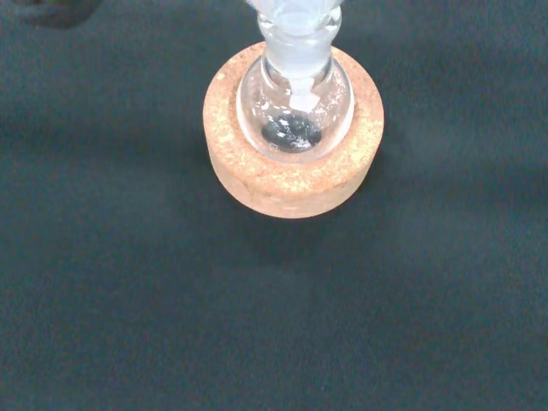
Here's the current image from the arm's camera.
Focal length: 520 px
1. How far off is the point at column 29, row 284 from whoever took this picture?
22.0 cm.
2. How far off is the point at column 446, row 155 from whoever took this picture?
25.0 cm.
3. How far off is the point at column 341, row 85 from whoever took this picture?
21.1 cm.
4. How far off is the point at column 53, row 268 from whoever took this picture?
22.2 cm.
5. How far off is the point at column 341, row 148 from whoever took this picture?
21.6 cm.
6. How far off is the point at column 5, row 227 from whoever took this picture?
22.8 cm.
